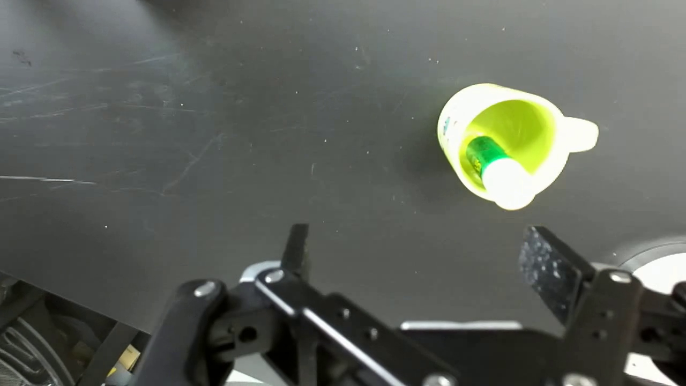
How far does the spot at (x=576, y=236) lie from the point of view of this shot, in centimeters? Depth: 42.8 centimeters.
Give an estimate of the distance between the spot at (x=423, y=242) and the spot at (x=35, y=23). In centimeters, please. I get 45.7 centimeters.
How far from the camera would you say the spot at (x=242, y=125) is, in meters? Looks like 0.411 meters.
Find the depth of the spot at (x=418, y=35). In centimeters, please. Approximately 36.9 centimeters.
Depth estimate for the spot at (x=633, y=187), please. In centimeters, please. Estimated at 40.4 centimeters.
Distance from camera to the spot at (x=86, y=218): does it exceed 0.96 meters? No.
